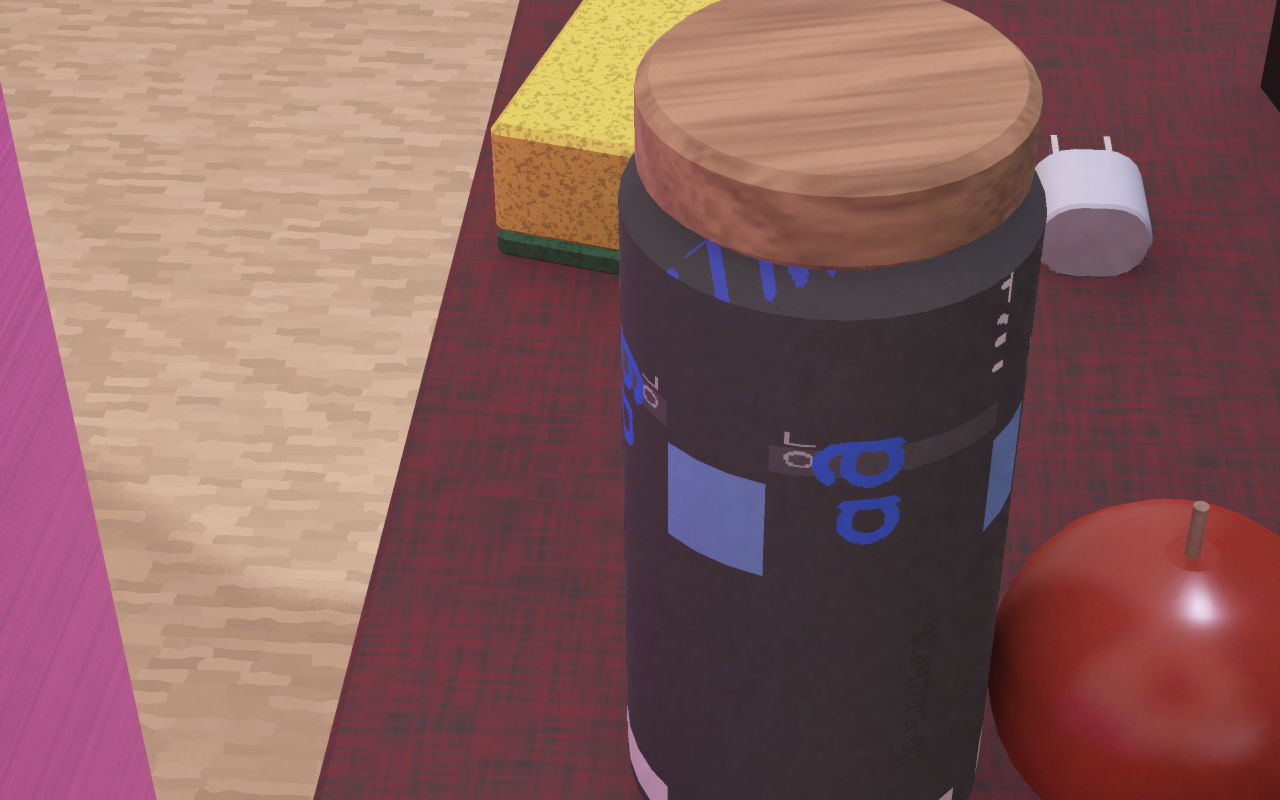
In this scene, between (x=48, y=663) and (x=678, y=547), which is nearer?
(x=678, y=547)

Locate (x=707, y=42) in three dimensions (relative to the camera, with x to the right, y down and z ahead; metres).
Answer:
(0.010, -0.051, 0.314)

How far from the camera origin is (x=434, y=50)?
233.3cm

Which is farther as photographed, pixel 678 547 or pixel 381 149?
pixel 381 149

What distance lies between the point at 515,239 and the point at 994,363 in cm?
22.2

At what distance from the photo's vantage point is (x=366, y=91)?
89.33 inches

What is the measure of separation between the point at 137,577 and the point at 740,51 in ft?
4.787

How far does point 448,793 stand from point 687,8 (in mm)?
228

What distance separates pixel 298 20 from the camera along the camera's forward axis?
2.387 metres

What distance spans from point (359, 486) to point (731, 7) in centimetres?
148.7

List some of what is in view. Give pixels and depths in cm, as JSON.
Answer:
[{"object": "plug", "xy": [1093, 212], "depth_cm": 50.0}]

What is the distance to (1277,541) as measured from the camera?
365 millimetres

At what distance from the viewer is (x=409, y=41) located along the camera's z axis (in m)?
2.349

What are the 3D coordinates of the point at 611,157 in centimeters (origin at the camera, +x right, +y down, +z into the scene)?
(-0.6, -5.4, 49.4)

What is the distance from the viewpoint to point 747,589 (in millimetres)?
330

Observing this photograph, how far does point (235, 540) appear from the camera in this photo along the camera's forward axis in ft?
5.691

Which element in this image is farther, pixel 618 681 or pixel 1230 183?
pixel 1230 183

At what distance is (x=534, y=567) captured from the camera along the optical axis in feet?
1.434
